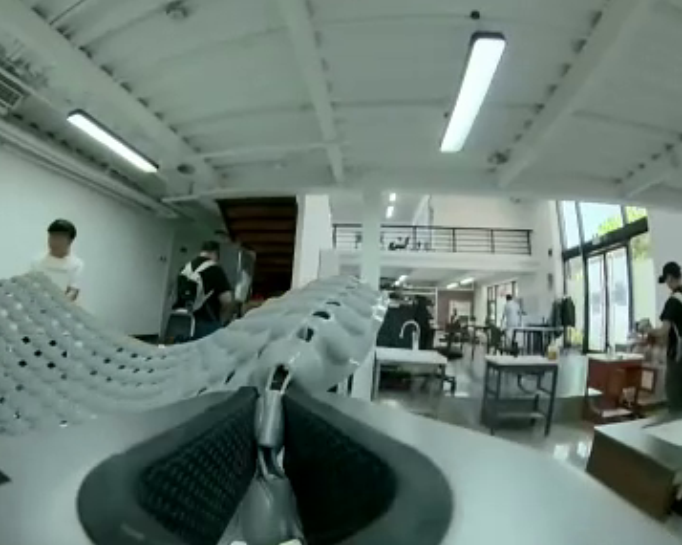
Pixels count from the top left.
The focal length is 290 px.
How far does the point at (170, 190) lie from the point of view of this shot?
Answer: ~11.5 ft
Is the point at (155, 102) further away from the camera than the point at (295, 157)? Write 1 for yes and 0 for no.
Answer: 0
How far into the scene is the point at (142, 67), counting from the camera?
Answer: ~5.0 ft
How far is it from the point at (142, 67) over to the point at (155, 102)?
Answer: ~1.5 ft
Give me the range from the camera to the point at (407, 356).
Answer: ~9.7 ft
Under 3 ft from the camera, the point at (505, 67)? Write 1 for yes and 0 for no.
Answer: 0
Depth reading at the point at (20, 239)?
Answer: ~6.2 ft
